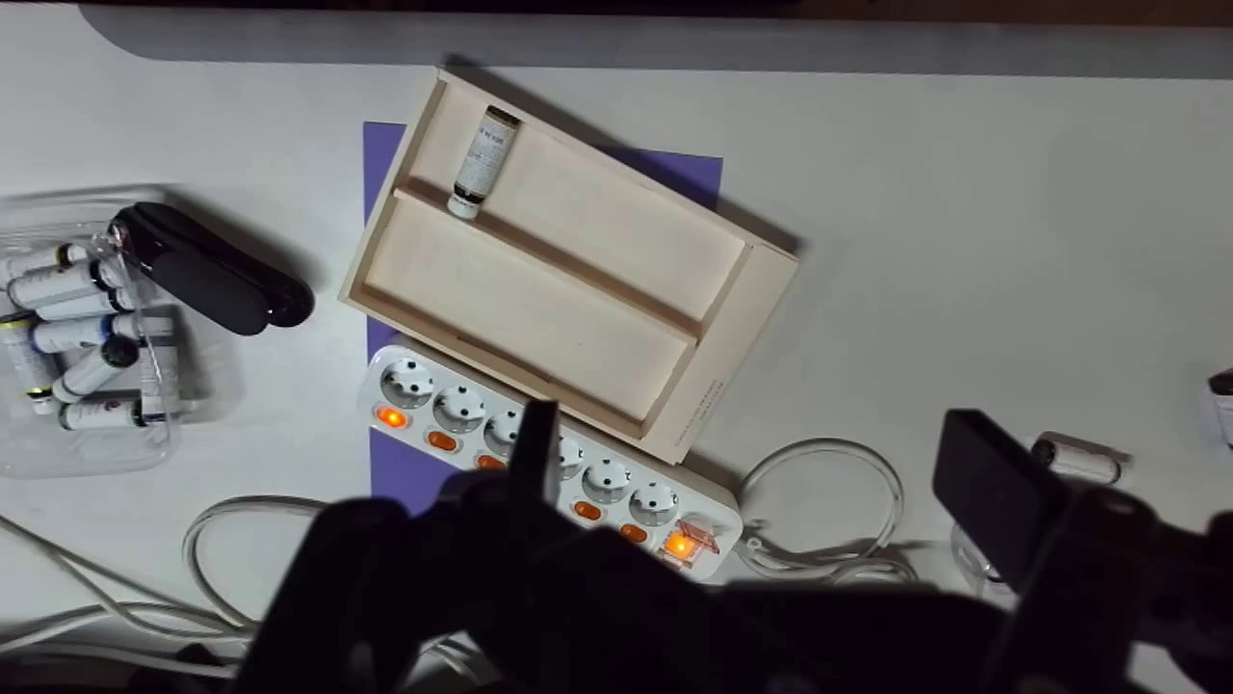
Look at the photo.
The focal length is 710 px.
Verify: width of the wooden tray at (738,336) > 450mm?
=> no
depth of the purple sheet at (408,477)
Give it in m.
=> Looks like 0.589m.
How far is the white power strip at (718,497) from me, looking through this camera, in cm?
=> The depth is 55.7cm.
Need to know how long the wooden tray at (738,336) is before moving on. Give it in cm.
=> Roughly 28.5cm at its longest.
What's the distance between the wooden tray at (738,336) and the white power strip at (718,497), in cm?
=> The distance is about 13.0cm.
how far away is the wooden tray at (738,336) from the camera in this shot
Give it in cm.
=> 52.9cm or so.
